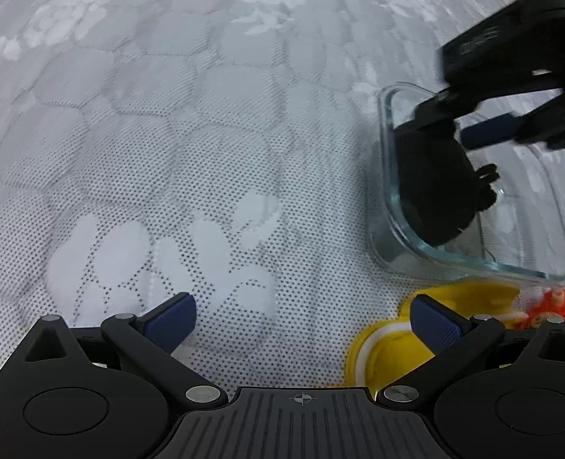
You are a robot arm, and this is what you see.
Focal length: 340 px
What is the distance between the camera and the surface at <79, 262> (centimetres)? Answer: 16.7
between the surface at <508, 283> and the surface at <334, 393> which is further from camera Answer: surface at <508, 283>
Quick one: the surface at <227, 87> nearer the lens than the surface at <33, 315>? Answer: No
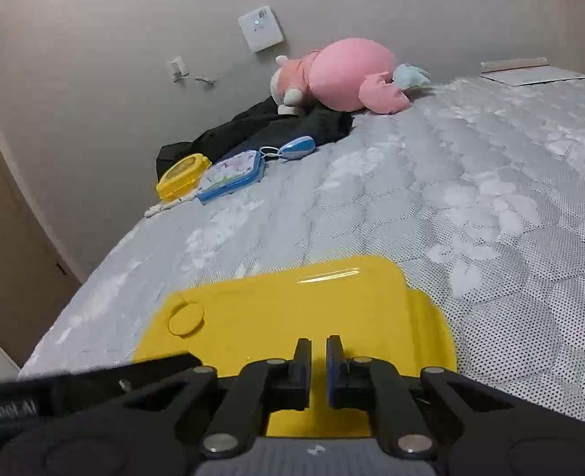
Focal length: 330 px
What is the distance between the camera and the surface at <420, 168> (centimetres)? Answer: 44.0
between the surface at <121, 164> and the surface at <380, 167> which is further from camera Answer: surface at <121, 164>
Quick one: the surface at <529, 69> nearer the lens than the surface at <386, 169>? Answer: No
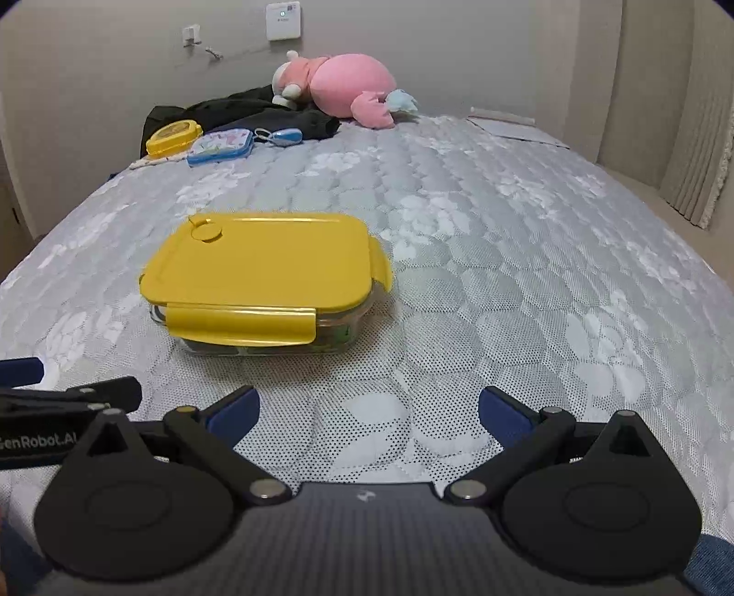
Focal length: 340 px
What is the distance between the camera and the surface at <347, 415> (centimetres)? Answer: 24.2
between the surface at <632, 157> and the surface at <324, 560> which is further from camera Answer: surface at <632, 157>
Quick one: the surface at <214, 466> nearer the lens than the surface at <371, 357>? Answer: Yes
